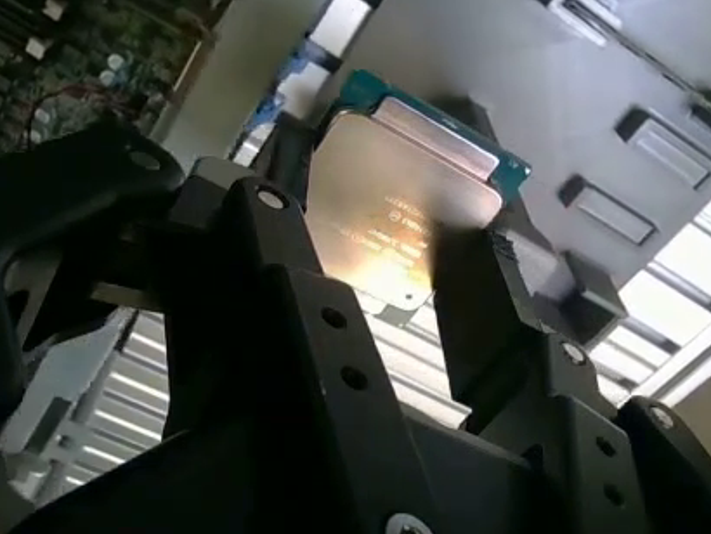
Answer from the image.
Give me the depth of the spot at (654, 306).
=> 436 millimeters
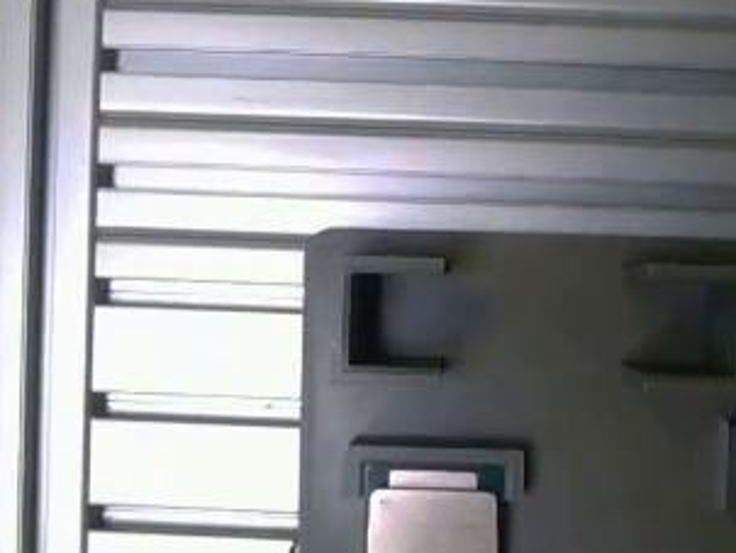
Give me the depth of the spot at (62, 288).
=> 340 millimeters
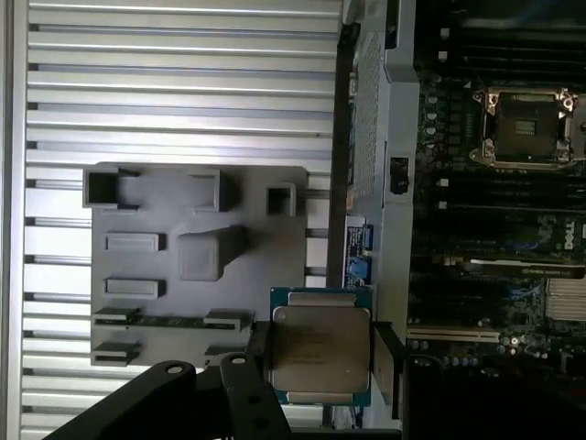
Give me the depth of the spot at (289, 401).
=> 160 millimeters
